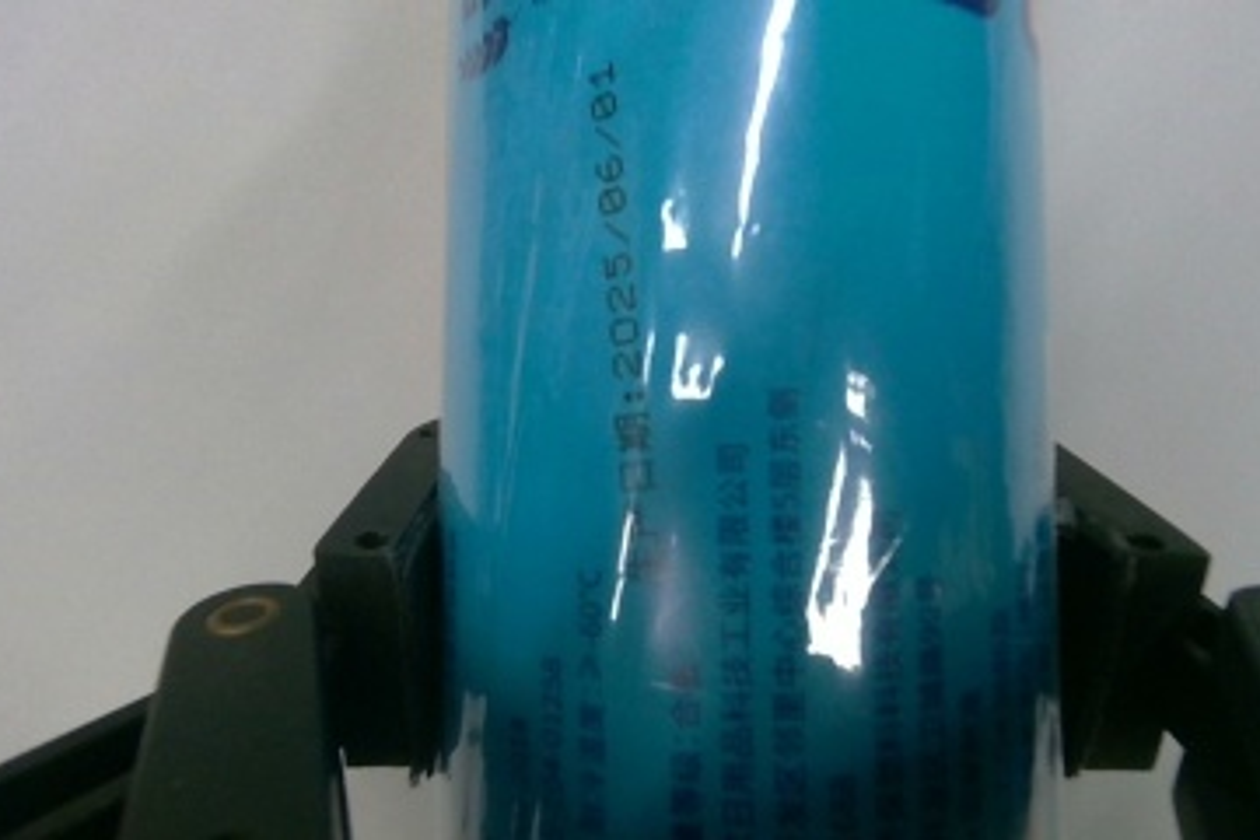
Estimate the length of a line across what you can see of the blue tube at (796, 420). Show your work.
Actual span ≈ 5.2 cm
Endpoints: (446, 420), (1044, 420)
Span in the image = 1044 - 446 = 598 px
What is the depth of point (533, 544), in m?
0.061
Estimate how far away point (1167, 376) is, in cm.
10.5
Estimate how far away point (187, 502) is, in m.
0.118
